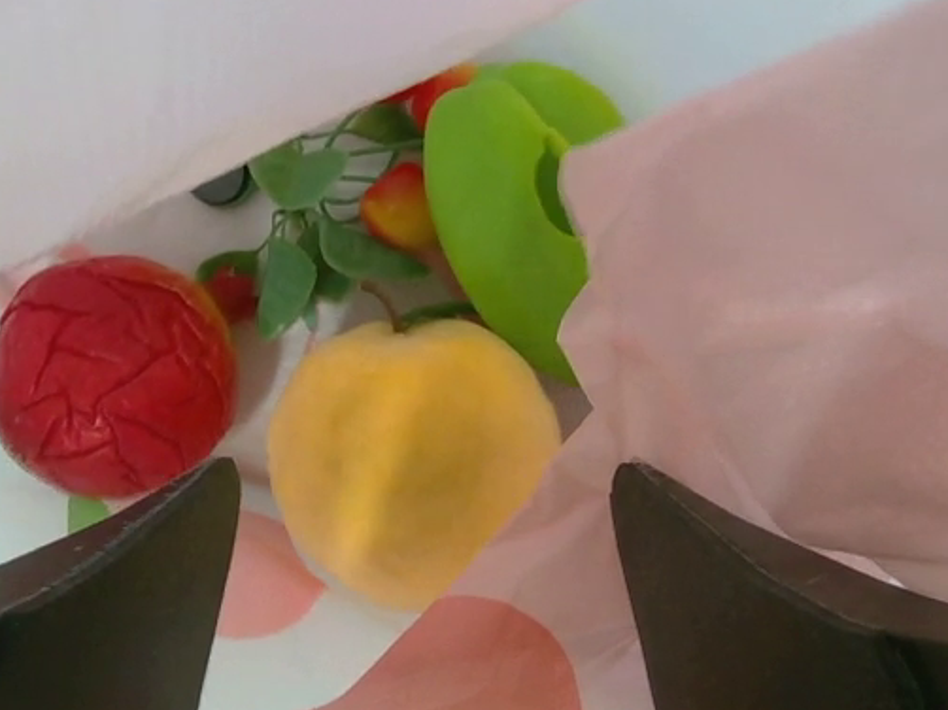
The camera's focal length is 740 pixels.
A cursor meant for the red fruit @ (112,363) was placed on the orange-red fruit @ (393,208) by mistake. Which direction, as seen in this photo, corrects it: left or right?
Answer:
left
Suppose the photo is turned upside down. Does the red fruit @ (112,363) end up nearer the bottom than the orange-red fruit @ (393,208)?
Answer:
no
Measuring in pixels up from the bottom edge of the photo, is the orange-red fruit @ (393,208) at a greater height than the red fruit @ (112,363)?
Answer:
yes
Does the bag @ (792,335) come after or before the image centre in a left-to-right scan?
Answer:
after
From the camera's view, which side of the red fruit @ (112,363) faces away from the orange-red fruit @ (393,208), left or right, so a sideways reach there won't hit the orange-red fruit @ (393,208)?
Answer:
left
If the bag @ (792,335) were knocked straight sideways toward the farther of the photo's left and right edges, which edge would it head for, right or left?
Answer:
left
